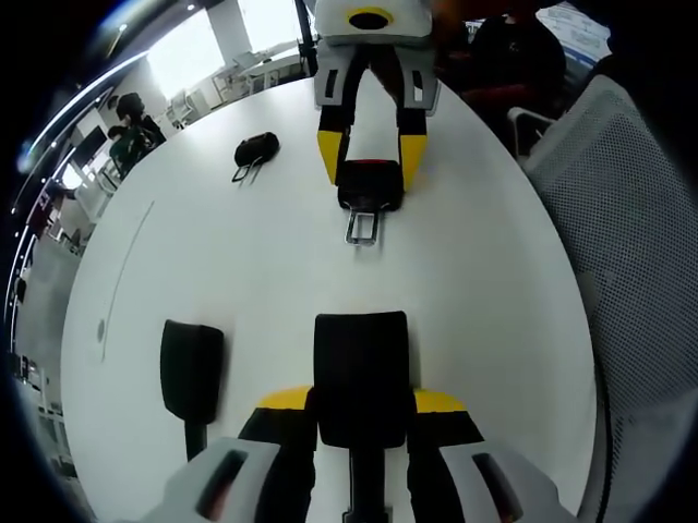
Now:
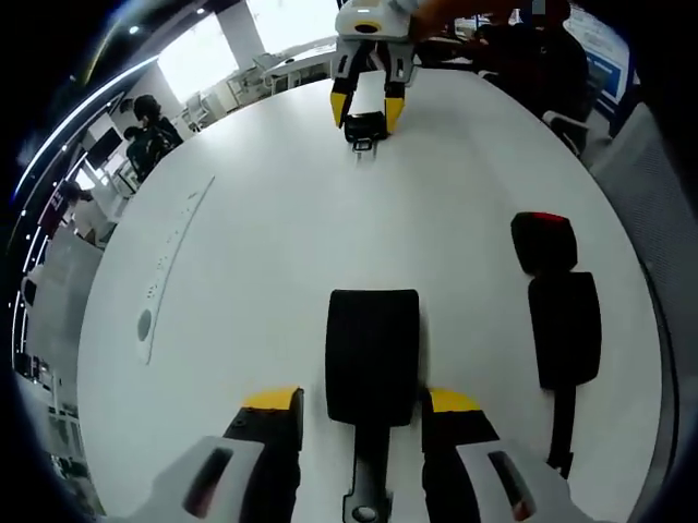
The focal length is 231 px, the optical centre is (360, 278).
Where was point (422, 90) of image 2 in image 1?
hidden
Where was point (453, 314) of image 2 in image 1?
[255, 337]
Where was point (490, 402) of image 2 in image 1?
hidden
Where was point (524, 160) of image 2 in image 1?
hidden
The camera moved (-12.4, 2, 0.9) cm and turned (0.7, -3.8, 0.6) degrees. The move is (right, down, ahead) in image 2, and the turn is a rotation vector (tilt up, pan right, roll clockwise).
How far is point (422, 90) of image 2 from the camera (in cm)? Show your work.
In image 1: hidden, so can't triangulate
Estimated depth ≈ 31.8 cm
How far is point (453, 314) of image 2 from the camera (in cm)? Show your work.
In image 1: (255, 337)
Lens distortion: too large to triangulate
Estimated depth ≈ 14.2 cm
